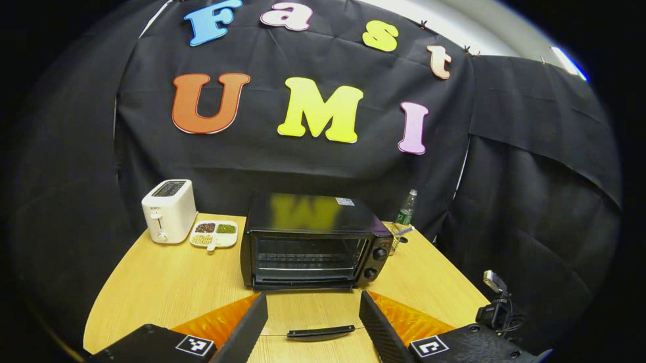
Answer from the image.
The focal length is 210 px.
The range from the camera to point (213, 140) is 66 centimeters.
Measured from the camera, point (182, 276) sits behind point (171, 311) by 11 centimeters.
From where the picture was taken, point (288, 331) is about 27 centimeters away.
